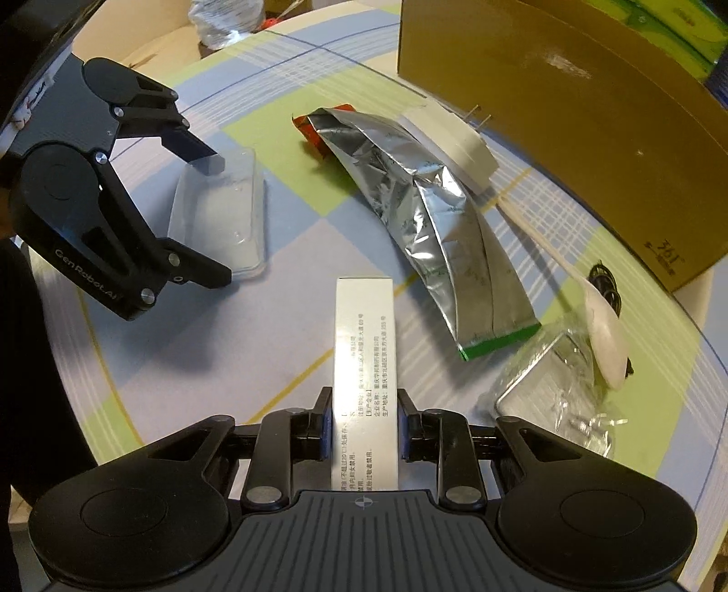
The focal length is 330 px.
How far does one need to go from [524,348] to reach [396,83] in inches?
10.86

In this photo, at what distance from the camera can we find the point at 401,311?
7.49 inches

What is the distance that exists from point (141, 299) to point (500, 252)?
0.562 feet

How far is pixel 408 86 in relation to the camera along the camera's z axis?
0.279 metres

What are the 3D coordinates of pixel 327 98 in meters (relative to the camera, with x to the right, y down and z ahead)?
(-0.032, -0.201, 0.267)

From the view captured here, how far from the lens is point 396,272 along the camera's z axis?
0.654ft

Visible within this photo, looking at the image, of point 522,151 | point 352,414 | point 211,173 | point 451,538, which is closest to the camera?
point 451,538

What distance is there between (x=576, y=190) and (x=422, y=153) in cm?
15.7

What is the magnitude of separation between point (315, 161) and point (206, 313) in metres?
0.134

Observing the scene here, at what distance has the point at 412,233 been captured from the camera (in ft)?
0.523

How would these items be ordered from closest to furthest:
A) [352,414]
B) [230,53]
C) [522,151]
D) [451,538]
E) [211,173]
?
[451,538] → [352,414] → [211,173] → [522,151] → [230,53]

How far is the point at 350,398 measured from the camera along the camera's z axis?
4.44 inches

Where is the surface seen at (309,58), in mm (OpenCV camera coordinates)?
(-60, -291, 300)

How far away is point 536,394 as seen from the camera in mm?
164

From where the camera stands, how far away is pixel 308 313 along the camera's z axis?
18.8 centimetres

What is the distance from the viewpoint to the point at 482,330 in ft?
0.493

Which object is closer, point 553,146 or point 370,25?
point 553,146

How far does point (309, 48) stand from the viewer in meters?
0.309

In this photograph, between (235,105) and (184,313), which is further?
(235,105)

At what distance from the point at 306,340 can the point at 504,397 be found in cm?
11.1

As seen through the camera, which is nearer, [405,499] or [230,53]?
[405,499]

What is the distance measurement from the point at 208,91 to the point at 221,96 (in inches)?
1.13

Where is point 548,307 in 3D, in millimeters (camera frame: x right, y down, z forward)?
(118, -5, 194)
